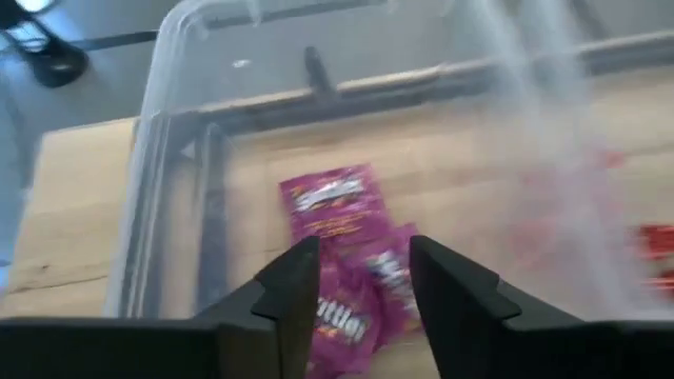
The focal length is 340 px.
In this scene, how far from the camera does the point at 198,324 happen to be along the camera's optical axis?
35mm

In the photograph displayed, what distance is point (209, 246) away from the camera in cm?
27.4

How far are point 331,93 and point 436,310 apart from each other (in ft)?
0.896

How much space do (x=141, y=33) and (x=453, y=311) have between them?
2.145 metres

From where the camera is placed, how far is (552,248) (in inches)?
10.62

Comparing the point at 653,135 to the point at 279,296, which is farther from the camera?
the point at 653,135

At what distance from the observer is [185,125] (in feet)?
1.009

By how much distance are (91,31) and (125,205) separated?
2.056 metres

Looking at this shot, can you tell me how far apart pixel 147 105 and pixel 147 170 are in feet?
0.182

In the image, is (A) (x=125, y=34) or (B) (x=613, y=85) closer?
(B) (x=613, y=85)

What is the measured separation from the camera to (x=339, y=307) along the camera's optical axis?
24.1 centimetres

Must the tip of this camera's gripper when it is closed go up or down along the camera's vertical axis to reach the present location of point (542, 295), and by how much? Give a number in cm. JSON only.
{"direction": "down", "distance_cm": 5.9}

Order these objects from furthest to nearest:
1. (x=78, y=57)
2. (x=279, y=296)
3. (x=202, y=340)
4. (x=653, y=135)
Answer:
1. (x=78, y=57)
2. (x=653, y=135)
3. (x=279, y=296)
4. (x=202, y=340)

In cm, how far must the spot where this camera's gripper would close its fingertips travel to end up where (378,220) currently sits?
17.0

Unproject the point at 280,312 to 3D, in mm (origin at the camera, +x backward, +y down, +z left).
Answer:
(-60, 21, 10)

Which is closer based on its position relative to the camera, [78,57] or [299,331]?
[299,331]

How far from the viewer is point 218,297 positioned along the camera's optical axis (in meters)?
0.259

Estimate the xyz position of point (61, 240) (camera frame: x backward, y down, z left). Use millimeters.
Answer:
(-278, 39, 229)

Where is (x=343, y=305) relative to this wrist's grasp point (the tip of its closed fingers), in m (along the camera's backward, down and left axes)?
(-0.132, 0.061, 0.007)

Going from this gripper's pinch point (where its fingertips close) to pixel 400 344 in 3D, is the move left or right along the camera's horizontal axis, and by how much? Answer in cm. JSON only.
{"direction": "right", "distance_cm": 3.5}

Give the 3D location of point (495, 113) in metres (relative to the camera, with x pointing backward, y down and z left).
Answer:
(-0.328, -0.077, -0.151)

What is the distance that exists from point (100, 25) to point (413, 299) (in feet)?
7.374

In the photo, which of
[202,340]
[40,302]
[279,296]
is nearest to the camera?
[202,340]

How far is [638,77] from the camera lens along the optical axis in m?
0.337

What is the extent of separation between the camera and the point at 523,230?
27.8 centimetres

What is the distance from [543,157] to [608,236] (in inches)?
3.21

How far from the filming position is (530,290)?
258 millimetres
